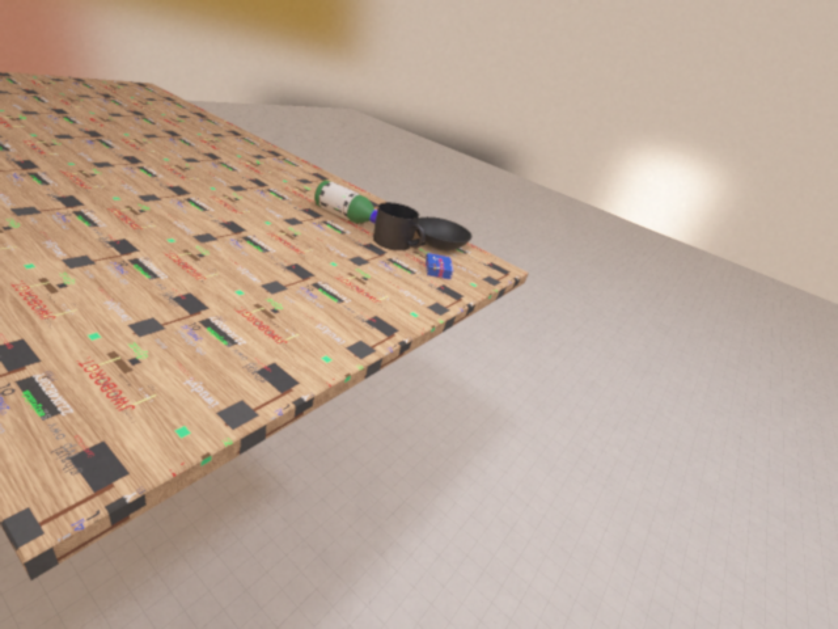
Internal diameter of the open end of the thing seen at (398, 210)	8.7 cm
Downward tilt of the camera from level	31 degrees
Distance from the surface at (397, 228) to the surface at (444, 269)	13.4 cm
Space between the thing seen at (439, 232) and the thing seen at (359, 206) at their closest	7.1 cm
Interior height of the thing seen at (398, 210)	7.1 cm
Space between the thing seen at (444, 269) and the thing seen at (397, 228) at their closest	2.2 cm
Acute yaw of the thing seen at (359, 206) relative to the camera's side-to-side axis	31 degrees
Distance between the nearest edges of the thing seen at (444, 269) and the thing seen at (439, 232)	4.2 cm
